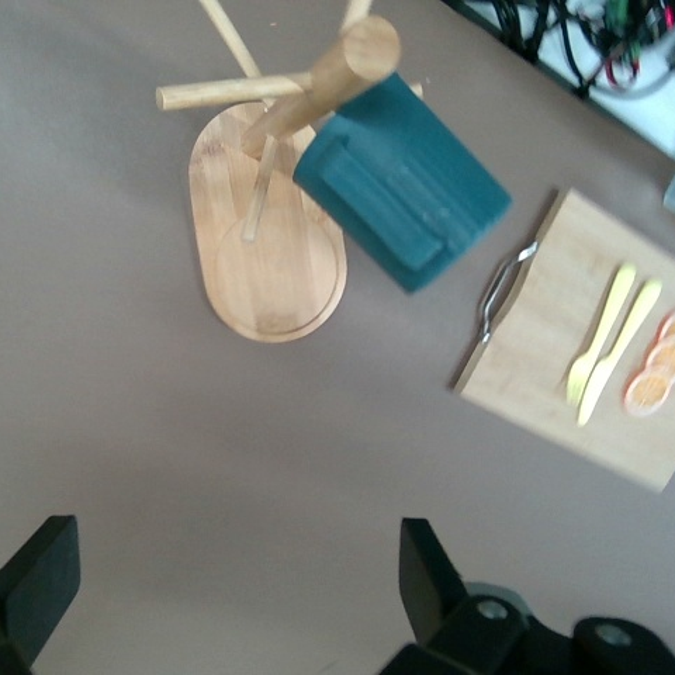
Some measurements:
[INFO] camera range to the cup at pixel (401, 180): 25.8 cm
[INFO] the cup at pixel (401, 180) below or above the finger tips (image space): above
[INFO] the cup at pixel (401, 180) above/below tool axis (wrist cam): up by 13.1 cm
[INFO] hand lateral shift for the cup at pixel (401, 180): right by 7.1 cm
